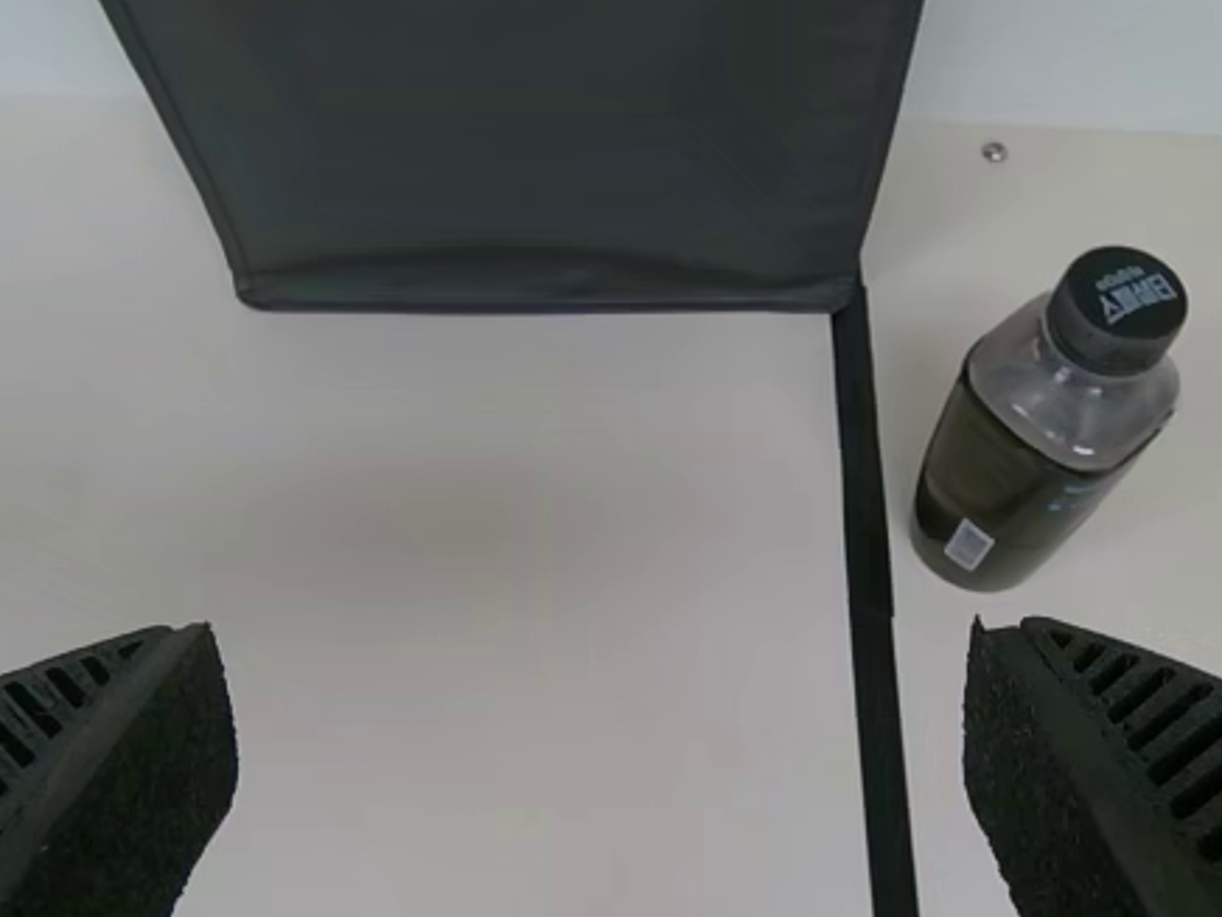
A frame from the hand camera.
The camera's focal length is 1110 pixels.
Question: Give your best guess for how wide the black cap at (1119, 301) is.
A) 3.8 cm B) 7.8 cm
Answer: A

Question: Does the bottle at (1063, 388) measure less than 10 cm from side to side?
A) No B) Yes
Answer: B

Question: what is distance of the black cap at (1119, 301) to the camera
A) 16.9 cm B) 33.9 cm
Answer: B

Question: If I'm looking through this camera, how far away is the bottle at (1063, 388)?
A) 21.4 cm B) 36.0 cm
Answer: B

